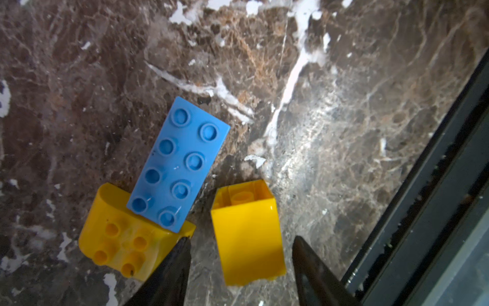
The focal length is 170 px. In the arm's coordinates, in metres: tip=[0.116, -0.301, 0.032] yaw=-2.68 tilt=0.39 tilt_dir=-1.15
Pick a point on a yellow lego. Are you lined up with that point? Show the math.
Yellow lego: pixel (243, 212)
Spot straight below the gripper: (238, 246)
Gap right in the picture ≈ 0.003 m
Gap up in the picture ≈ 0.022 m
Picture right, in the arm's axes = (cos(yaw), sin(yaw)) = (cos(-2.68), sin(-2.68)) = (-0.895, -0.445)
Picture up, in the arm's axes = (-sin(yaw), cos(yaw)) = (0.445, -0.895)
Move = gap right × picture right + gap up × picture up = 0.003 × (-0.895, -0.445) + 0.022 × (0.445, -0.895) = (0.007, -0.021) m
Target = tip + move = (0.116, -0.301) + (0.007, -0.021) = (0.123, -0.322) m
Length of the move = √(0.007² + (-0.021)²) = 0.022 m
Lined up (within 0.02 m)? 0.022 ≥ 0.02, so no
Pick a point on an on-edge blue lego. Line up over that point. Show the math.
On-edge blue lego: pixel (192, 135)
Spot straight below the gripper: (238, 246)
Gap right in the picture ≈ -0.023 m
Gap up in the picture ≈ 0.057 m
Picture right, in the arm's axes = (cos(yaw), sin(yaw)) = (cos(-2.68), sin(-2.68)) = (-0.895, -0.445)
Picture up, in the arm's axes = (-sin(yaw), cos(yaw)) = (0.445, -0.895)
Move = gap right × picture right + gap up × picture up = -0.023 × (-0.895, -0.445) + 0.057 × (0.445, -0.895) = (0.046, -0.041) m
Target = tip + move = (0.116, -0.301) + (0.046, -0.041) = (0.162, -0.342) m
Length of the move = √(0.046² + (-0.041)²) = 0.062 m
Lined up before moving (within 0.02 m)? 0.062 ≥ 0.02, so no
